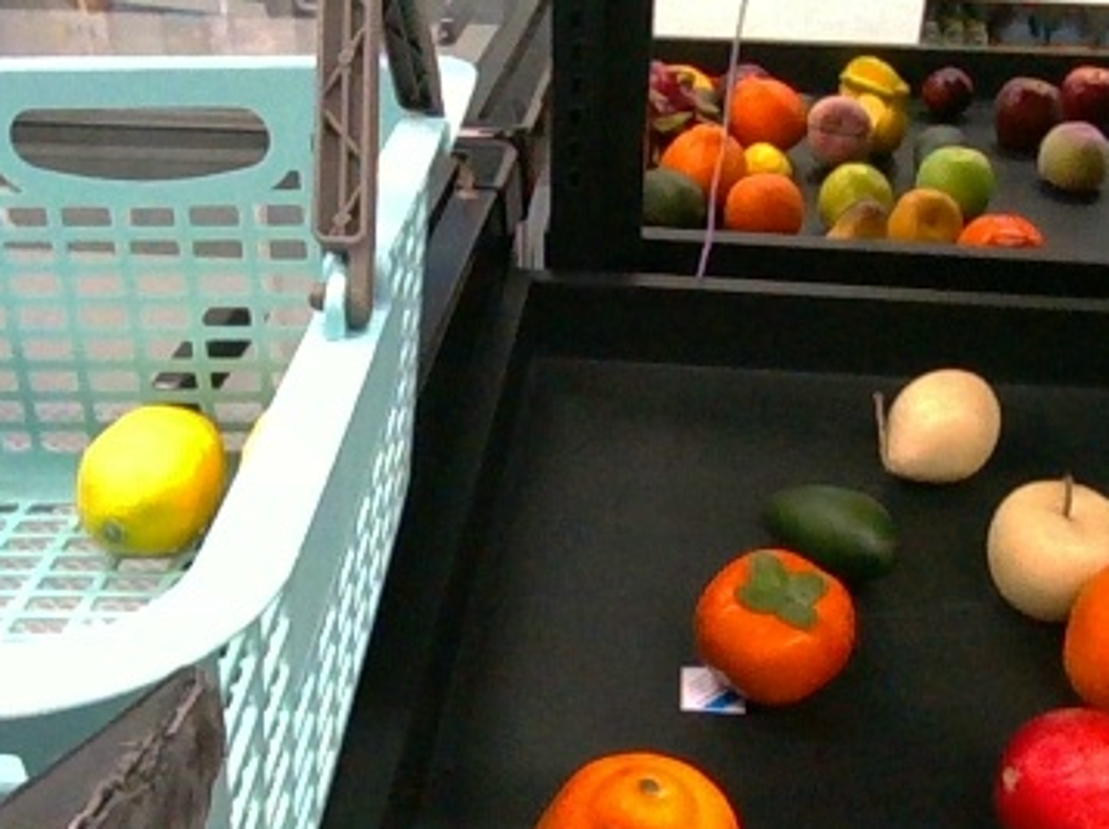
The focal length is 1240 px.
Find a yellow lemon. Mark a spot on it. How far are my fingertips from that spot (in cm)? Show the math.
Where the fingertips would meet: pixel (709, 720), depth: about 10.2 cm
Yellow lemon: pixel (150, 470), depth: about 49.6 cm
Ahead = object depth - fingertip depth = 49.6 - 10.2 = 39.4 cm
Right of the fingertips: about -18.9 cm
Down from the fingertips: about -1.7 cm
Straight-line distance = sqrt(ahead^2 + right^2 + down^2) = sqrt(39.4^2 + (-18.9)^2 + (-1.7)^2) = 43.7 cm
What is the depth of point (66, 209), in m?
0.518
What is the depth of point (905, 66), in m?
1.681
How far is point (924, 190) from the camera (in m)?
1.208
